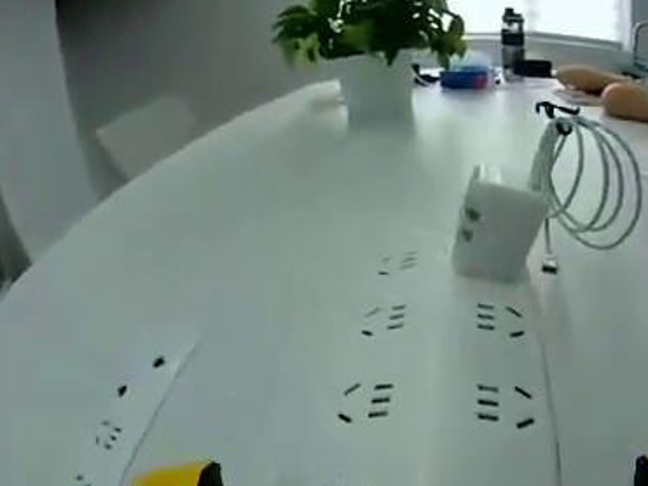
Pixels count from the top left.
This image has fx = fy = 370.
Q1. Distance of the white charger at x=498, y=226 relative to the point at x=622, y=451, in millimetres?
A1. approximately 117mm

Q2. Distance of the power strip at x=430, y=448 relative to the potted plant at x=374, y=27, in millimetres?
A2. approximately 599mm

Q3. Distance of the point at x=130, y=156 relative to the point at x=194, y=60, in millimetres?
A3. approximately 1290mm

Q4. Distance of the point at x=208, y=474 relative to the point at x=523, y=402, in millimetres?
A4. approximately 110mm

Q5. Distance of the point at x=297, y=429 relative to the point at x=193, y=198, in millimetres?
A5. approximately 416mm

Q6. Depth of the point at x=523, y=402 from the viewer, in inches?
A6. approximately 4.3in

